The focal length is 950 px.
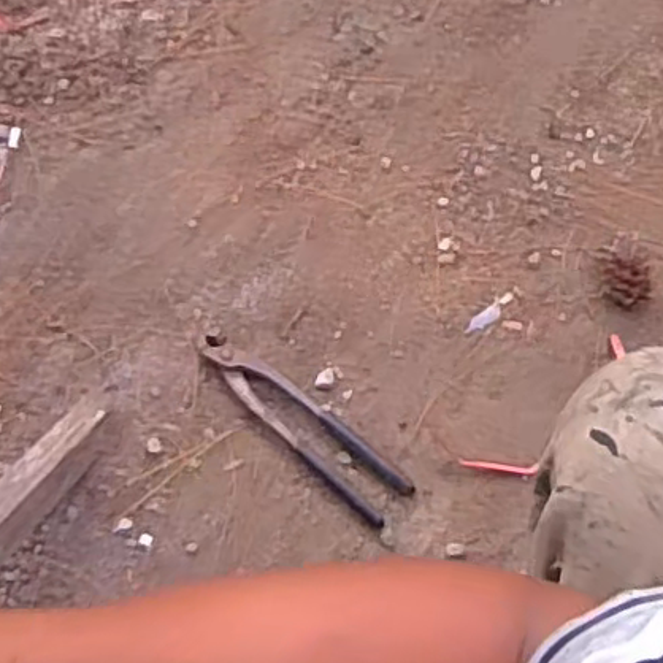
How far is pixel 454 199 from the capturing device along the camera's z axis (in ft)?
2.853

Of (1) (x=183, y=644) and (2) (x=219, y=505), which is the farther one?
(2) (x=219, y=505)

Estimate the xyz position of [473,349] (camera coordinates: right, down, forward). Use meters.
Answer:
(0.123, 0.016, 0.818)

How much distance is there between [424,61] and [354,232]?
7.71 inches

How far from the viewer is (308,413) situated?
80.9cm

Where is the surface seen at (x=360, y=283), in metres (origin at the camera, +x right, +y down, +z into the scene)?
(0.027, -0.044, 0.854)

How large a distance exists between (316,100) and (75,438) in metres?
0.386

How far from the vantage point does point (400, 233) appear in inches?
33.89

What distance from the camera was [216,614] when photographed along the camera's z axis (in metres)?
0.314

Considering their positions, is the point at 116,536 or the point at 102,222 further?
the point at 102,222

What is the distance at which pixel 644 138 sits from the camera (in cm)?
88.0

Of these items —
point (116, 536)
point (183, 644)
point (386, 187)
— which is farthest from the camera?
point (386, 187)

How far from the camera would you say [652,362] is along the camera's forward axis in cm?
40.5

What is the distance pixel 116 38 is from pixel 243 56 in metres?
0.139

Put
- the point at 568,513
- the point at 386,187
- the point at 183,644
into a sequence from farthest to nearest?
the point at 386,187, the point at 568,513, the point at 183,644

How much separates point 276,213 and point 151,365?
7.07 inches

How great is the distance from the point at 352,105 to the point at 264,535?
1.346 feet

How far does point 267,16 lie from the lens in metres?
0.963

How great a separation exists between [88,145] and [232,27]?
0.620 ft

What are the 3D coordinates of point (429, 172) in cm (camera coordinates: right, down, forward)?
(9.1, -14.8, 88.0)

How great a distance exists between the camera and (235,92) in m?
0.934

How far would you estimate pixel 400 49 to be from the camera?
0.929 metres

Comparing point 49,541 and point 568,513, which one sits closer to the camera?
point 568,513
